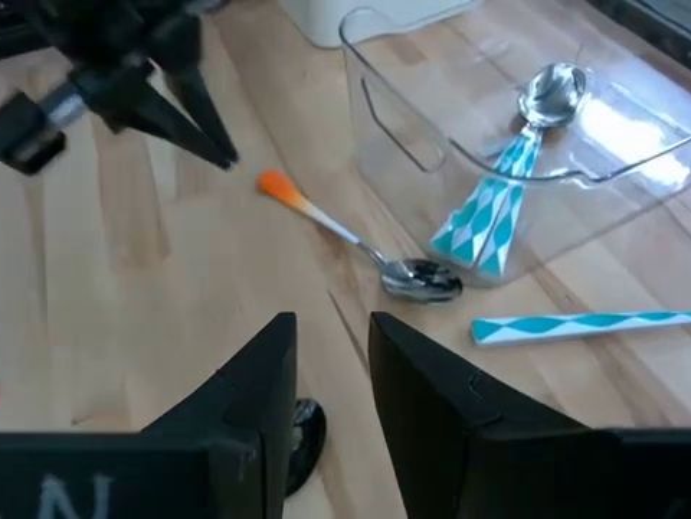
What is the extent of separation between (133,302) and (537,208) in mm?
278

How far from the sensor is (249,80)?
0.426m

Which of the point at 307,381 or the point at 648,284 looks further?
the point at 648,284

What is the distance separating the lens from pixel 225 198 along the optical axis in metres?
0.343

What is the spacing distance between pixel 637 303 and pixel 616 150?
13.3cm

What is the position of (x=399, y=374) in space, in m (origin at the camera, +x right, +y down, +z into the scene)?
(0.010, 0.021, 0.087)

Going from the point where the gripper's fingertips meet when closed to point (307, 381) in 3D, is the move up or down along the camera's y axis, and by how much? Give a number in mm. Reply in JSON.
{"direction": "down", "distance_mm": 51}

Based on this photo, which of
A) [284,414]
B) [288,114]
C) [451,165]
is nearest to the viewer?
[284,414]

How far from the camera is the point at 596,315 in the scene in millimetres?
275

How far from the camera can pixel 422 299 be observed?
0.293 m

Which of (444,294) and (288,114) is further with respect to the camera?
(288,114)

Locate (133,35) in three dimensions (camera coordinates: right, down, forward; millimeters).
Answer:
(-112, -118, 234)

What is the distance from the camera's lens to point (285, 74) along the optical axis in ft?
1.415

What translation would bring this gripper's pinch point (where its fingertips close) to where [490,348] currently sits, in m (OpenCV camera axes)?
(0.082, 0.033, 0.166)

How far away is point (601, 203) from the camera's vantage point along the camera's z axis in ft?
1.104

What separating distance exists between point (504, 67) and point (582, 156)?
0.121 m

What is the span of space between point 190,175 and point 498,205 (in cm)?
22.5

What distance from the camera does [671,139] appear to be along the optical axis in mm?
373

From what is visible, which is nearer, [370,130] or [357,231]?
[357,231]

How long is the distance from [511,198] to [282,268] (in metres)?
0.156

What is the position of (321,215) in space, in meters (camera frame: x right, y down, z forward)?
(-0.017, -0.031, 0.330)

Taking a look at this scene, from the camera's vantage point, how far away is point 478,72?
42.5cm

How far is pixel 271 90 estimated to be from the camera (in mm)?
417

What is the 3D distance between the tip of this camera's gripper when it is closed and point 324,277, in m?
0.193

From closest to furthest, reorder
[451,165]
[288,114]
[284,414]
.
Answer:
[284,414] < [451,165] < [288,114]

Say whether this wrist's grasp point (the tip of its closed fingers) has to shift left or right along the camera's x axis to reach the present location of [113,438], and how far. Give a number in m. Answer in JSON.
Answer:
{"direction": "left", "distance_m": 0.017}

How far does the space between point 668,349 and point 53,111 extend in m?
0.359
